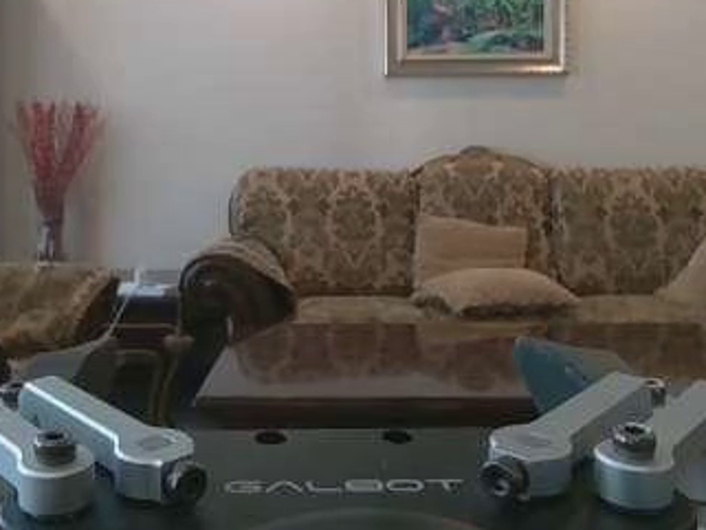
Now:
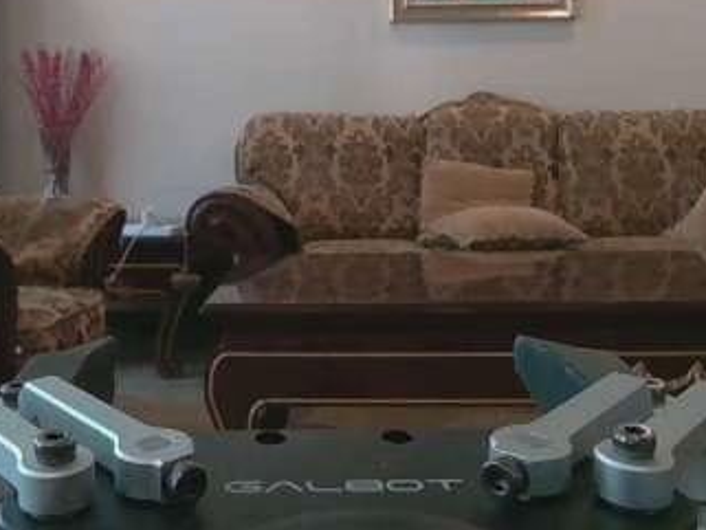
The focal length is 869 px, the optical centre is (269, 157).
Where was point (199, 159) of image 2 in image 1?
[192, 210]
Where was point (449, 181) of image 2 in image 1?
[442, 239]
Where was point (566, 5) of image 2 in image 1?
[559, 60]
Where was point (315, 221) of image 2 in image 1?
[308, 276]
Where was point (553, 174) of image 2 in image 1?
[546, 231]
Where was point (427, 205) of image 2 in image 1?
[421, 263]
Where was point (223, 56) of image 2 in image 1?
[217, 108]
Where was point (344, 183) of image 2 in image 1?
[337, 239]
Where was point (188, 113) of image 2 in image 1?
[182, 165]
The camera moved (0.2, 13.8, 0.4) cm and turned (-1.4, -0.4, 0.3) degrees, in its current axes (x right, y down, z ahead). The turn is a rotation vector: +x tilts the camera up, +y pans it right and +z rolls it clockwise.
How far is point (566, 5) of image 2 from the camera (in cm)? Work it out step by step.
In image 1: (559, 60)
Lens distortion: small
Corrected for the turn = (559, 60) rotated by (1.4, 0.4, -0.3) degrees = (566, 37)
Disparity in y = 37 - 5 = 32 px
Pixels from centre = 37 - 157 = -120 px
Depth = (focal length × move down - pixels from centre × move ahead) / disparity = (869 × 13.8 - (-120) × 0.4) / 32 = (11992.2 - (-48)) / 32 = 12040.2 / 32 = 376.3 cm
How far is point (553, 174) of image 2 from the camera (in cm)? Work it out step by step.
In image 1: (546, 231)
Lens distortion: small
Corrected for the turn = (546, 231) rotated by (1.4, 0.4, -0.3) degrees = (553, 208)
Disparity in y = 208 - 174 = 34 px
Pixels from centre = 208 - 157 = 51 px
Depth = (focal length × move down - pixels from centre × move ahead) / disparity = (869 × 13.8 - 51 × 0.4) / 34 = (11992.2 - 20.4) / 34 = 11971.8 / 34 = 352.1 cm
